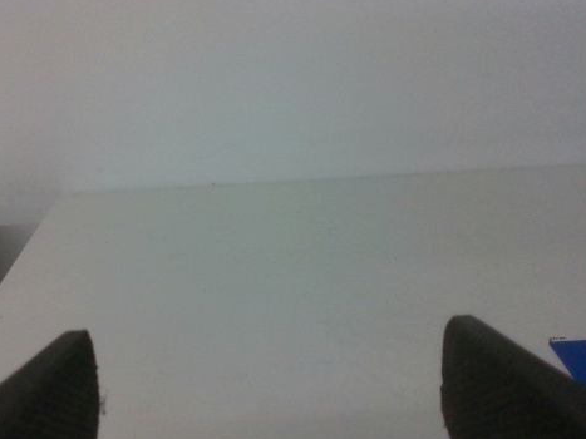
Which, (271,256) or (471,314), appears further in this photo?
(271,256)

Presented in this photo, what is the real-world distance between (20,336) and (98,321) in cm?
5.4

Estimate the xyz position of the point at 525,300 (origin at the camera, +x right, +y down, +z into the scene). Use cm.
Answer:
(16.9, 5.9, 43.0)

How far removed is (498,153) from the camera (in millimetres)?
645

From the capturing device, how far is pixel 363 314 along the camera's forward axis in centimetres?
41.8

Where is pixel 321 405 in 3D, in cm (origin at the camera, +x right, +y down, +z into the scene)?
(1.7, 10.9, 33.6)

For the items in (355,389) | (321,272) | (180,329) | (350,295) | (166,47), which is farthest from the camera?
(166,47)

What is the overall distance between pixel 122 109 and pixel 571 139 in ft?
1.59

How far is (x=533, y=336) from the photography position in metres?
0.39

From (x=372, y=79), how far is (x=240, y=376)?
35.9cm

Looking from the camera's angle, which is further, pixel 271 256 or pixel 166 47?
pixel 166 47

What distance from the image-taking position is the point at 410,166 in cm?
64.2

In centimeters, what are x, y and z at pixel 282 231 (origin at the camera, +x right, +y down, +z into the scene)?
(-1.0, 1.1, 53.9)

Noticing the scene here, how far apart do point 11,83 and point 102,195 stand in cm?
14.8

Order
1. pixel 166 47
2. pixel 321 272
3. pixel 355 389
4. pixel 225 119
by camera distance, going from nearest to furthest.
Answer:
pixel 355 389 → pixel 321 272 → pixel 166 47 → pixel 225 119

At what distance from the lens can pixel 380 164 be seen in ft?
2.09

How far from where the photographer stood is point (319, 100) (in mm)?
599

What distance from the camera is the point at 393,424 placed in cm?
32.3

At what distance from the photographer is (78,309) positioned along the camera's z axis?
427mm

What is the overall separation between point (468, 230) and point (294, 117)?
0.691 ft

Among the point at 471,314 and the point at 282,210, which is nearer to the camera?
the point at 471,314

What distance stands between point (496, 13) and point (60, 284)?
1.585 feet

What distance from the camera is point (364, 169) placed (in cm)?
63.9
